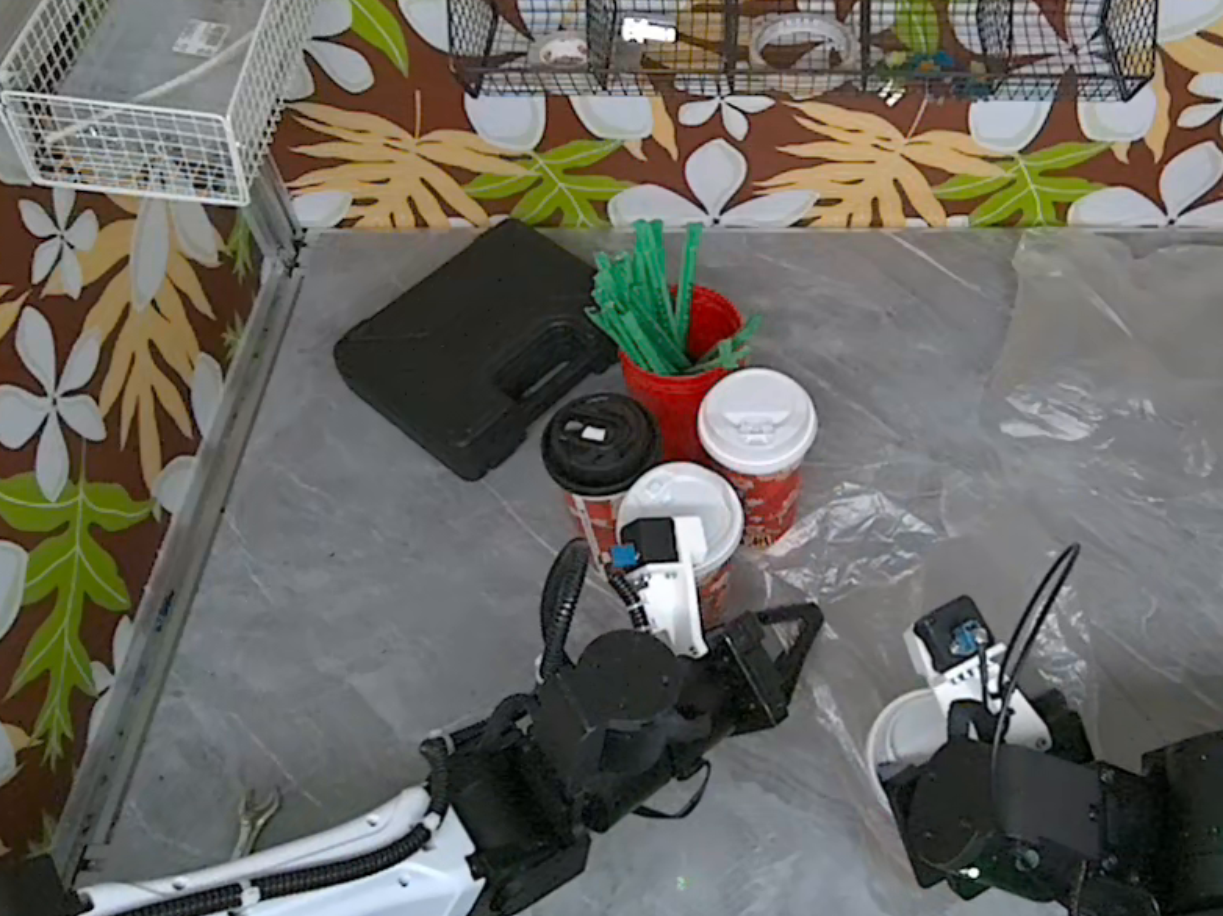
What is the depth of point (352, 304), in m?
1.167
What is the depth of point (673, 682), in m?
0.607
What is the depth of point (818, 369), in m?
1.125
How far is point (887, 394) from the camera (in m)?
1.105
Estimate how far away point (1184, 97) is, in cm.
113.1
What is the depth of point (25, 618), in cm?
83.5
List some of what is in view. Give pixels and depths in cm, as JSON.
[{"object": "green wrapped straws bundle", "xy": [637, 300], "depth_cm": 94.9}, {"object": "black plastic case", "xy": [462, 360], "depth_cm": 106.0}, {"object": "red straw holder cup", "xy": [710, 318], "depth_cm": 99.3}, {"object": "clear plastic bag", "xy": [1115, 357], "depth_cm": 108.6}, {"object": "steel wrench", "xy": [254, 822], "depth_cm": 86.8}, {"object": "black lid red cup", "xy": [596, 444], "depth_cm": 84.8}]
